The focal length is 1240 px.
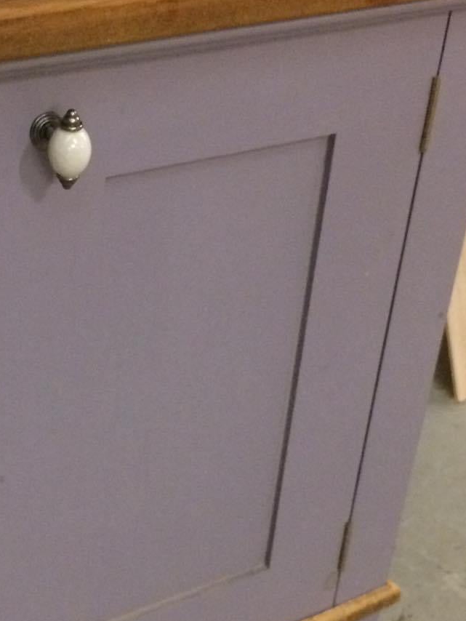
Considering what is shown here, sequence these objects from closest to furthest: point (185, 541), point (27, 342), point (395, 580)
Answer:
point (27, 342)
point (185, 541)
point (395, 580)

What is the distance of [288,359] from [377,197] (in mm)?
167

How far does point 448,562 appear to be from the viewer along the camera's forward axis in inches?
62.7

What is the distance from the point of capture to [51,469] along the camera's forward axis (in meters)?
1.02

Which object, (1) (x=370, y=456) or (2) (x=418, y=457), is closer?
(1) (x=370, y=456)

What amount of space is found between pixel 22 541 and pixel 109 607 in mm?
156

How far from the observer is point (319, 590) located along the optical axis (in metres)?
1.33

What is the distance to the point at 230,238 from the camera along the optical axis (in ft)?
3.33

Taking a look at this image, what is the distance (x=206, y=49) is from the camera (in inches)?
35.1

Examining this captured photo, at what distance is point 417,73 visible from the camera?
3.42 feet

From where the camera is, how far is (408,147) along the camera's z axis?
108cm

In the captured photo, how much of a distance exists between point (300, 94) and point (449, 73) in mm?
159

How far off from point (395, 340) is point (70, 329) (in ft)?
1.21

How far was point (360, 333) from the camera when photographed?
116 cm

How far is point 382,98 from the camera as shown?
1.03 metres

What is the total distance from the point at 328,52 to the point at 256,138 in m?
0.09

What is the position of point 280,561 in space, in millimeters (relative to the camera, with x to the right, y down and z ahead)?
(48, 257, 1265)

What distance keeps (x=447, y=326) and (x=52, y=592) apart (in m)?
0.93

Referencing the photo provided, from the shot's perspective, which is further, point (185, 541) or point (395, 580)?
point (395, 580)

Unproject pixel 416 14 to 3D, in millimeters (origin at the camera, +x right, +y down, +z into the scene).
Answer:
(143, -232, 1001)

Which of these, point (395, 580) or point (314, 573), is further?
point (395, 580)

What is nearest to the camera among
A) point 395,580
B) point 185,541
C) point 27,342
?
point 27,342

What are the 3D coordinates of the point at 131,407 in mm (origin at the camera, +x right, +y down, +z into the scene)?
(-86, 82, 1042)
